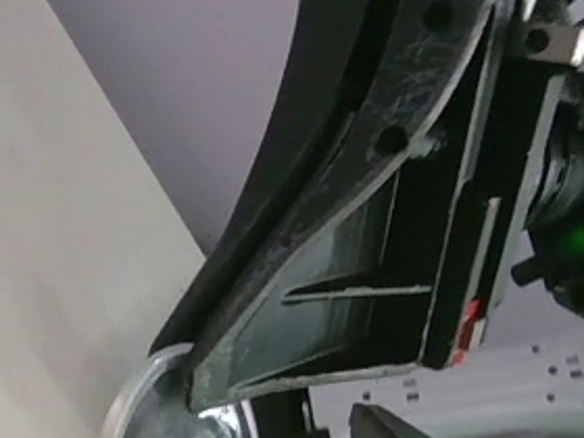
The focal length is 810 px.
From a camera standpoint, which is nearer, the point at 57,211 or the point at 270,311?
the point at 270,311

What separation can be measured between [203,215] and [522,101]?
2.200 feet

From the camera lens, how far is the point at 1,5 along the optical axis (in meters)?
0.70

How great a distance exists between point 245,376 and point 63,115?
22.51 inches

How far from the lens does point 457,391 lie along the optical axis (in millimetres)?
547

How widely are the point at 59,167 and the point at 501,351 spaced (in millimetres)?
377

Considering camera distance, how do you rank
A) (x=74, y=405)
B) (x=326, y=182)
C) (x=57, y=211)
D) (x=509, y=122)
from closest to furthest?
(x=326, y=182)
(x=509, y=122)
(x=74, y=405)
(x=57, y=211)

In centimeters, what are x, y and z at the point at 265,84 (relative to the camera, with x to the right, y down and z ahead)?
(-2.8, -12.8, 81.5)

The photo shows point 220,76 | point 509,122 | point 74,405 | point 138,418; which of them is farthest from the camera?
point 220,76

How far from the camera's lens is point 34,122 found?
674 millimetres

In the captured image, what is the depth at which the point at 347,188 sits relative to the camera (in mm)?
204

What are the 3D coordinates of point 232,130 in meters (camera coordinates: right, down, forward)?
(-0.062, -0.088, 0.838)

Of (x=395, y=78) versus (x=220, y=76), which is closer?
(x=395, y=78)

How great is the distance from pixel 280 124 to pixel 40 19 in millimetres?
595

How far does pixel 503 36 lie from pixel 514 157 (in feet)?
0.10

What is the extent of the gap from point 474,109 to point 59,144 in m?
0.54

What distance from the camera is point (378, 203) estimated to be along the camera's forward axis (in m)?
0.22

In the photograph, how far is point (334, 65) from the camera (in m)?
0.22

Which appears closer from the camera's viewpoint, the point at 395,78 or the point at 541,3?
the point at 395,78

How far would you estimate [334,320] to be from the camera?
0.722 ft

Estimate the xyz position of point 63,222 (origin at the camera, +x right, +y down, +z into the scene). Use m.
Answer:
(-0.187, 0.002, 0.652)

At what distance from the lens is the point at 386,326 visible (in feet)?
0.77

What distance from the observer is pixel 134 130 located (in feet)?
2.81
